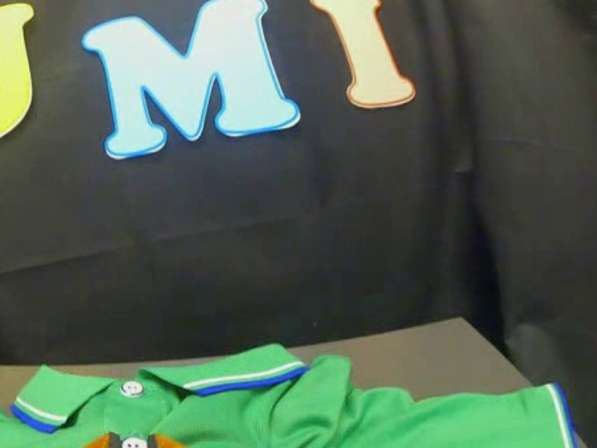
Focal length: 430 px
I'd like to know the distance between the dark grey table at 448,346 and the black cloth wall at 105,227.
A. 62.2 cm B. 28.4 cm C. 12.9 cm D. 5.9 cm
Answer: A
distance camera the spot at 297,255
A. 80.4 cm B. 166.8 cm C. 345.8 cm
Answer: A
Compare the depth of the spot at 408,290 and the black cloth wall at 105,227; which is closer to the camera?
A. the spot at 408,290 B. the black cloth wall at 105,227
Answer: B
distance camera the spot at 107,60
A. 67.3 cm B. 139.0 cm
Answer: A
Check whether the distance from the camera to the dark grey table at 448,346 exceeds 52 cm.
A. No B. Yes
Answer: A
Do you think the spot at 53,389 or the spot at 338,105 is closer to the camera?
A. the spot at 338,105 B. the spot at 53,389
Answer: B
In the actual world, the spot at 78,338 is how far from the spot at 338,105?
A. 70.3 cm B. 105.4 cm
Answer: A
